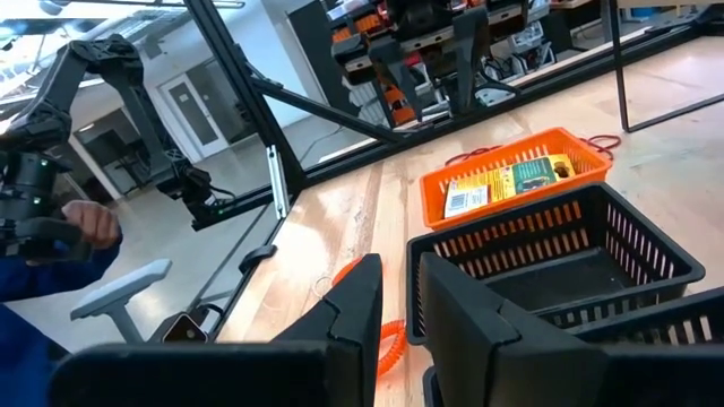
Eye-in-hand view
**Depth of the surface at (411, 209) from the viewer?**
488mm.

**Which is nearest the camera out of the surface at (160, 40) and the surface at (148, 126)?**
The surface at (148, 126).

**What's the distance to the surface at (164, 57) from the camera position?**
3843mm.

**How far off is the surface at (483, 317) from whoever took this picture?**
67mm.

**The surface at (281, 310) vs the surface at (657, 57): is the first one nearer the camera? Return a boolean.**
True

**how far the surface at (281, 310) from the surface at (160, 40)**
4361mm.

